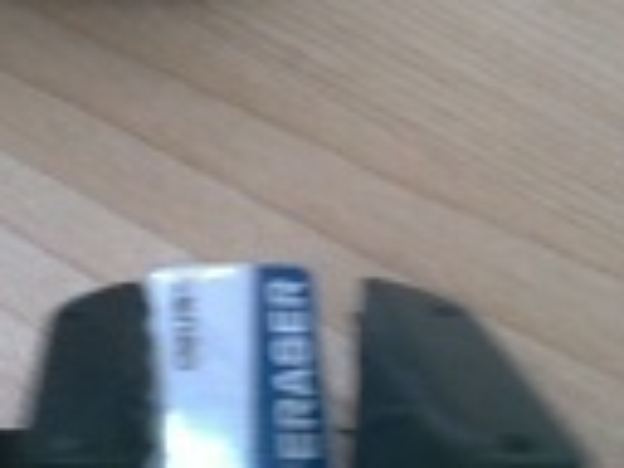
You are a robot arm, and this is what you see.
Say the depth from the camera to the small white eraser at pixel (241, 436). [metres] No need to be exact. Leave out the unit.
0.09
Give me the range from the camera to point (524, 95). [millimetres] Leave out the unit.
143
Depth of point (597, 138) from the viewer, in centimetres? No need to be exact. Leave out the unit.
14
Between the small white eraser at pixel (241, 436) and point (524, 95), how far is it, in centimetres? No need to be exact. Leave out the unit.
7
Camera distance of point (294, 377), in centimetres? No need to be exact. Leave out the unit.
9
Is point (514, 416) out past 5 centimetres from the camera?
Yes
